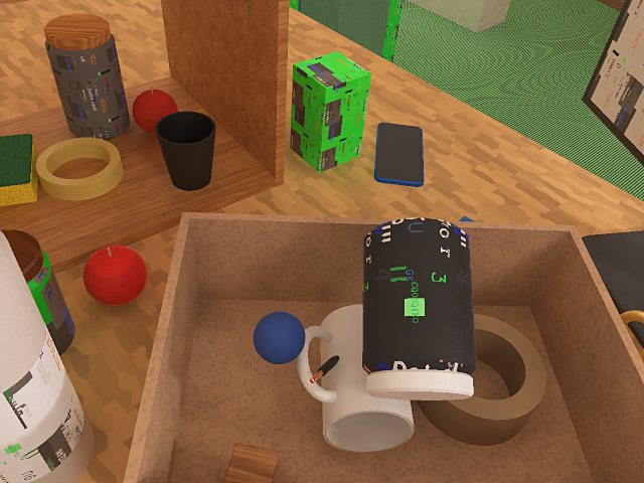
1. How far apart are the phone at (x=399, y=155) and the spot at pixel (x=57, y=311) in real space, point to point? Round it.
49 centimetres
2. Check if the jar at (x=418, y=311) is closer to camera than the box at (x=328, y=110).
yes
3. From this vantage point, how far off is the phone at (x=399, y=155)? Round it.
81 centimetres
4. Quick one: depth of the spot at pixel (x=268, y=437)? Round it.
50 centimetres
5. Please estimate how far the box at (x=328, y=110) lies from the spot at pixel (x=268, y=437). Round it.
40 centimetres
